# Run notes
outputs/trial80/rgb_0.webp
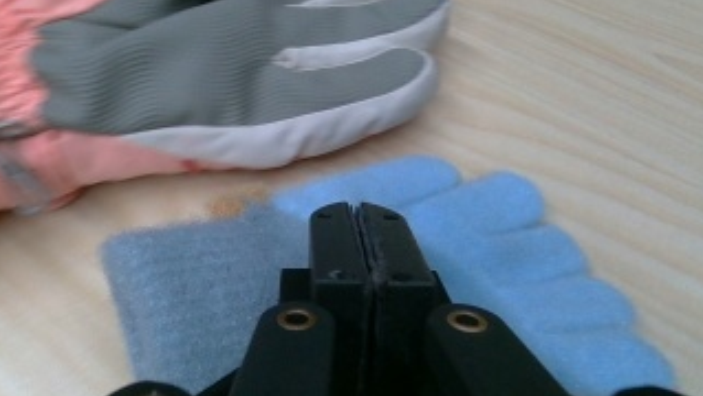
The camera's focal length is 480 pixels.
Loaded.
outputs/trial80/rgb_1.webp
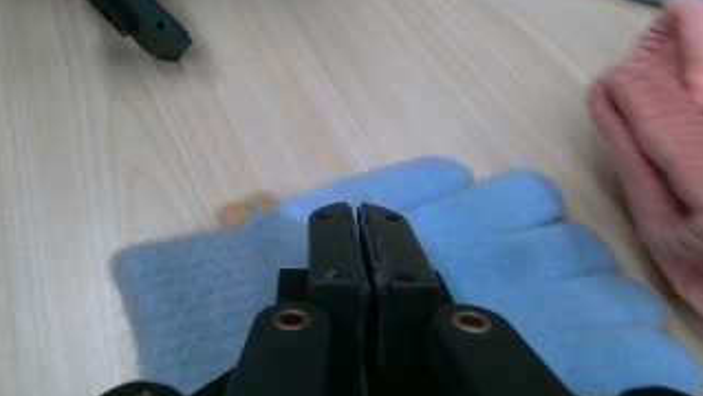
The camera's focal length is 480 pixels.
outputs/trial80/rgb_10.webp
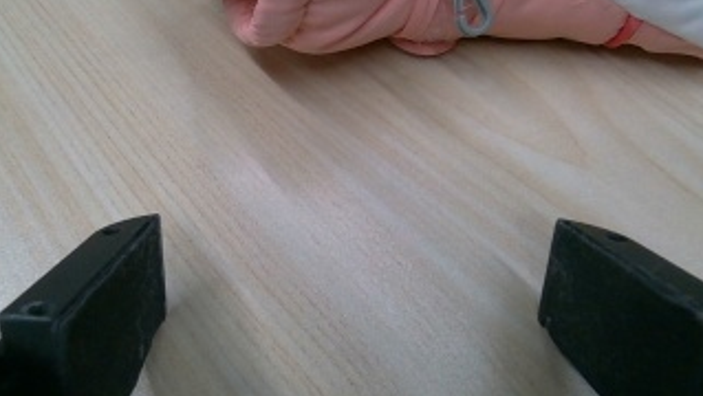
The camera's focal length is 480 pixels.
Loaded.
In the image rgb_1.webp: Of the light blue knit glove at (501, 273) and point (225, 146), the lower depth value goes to the light blue knit glove at (501, 273).
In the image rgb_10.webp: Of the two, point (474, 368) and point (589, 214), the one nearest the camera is point (474, 368).
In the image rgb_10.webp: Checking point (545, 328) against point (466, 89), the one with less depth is point (545, 328).
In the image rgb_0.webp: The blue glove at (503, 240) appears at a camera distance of 0.134 m.
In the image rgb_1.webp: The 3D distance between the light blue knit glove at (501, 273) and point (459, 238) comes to 0.014 m.
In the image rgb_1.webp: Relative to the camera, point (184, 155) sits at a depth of 0.167 m.
